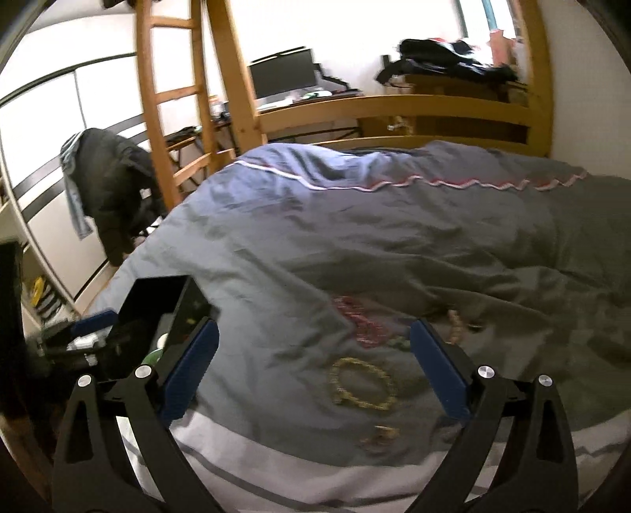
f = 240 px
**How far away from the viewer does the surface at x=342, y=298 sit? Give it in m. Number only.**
0.300

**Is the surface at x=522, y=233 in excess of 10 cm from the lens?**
yes

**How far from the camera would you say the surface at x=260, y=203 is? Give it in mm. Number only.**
492

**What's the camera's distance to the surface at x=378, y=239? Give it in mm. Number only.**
348

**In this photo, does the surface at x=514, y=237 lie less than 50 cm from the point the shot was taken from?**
yes

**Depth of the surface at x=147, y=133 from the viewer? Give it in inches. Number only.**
19.6

